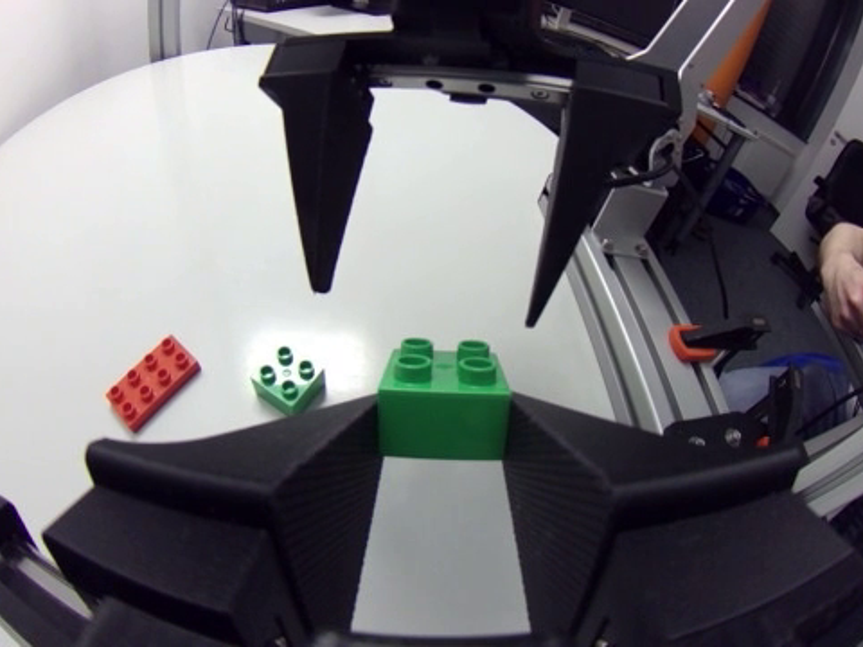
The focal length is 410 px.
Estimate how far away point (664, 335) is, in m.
0.267
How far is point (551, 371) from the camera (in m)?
0.276
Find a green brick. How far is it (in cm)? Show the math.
Pixel: (444, 392)
Endpoints: (378, 397), (509, 401)
Apparent size = √((509 - 378)² + (401 - 397)²) = 131 px
Actual size ≈ 3.0 cm
Distance from the camera = focal length · actual size / apparent size = 410 · 3.0 / 131 = 9.4 cm
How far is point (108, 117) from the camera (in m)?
0.413
